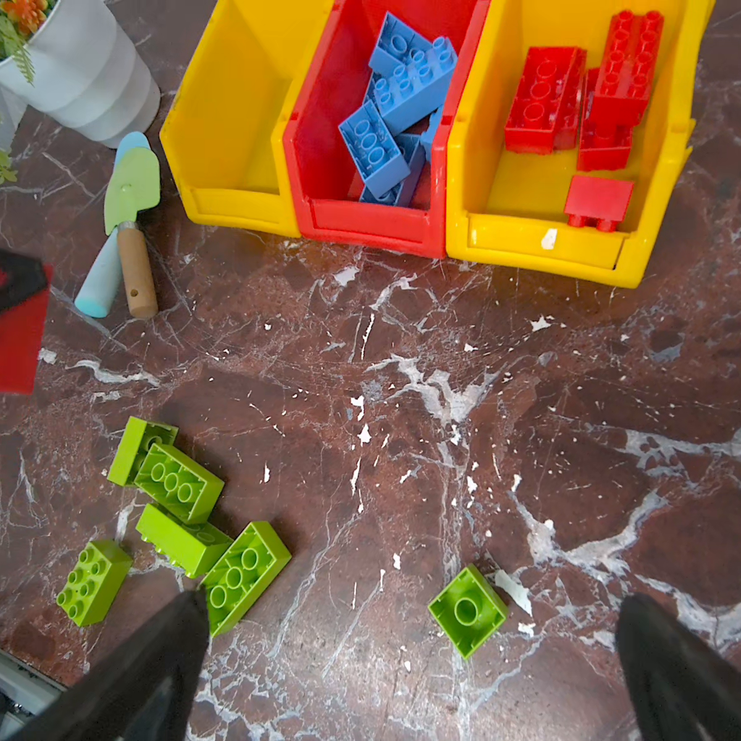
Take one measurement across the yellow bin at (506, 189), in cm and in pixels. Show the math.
Actual size ≈ 12.2 cm
Edge pixels: (459, 107), (687, 146)
Apparent size = sqrt((687 - 459)^2 + (146 - 107)^2) = 231 px
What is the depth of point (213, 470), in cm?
33.3
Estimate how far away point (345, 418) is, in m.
0.309
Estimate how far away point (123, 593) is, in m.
0.330
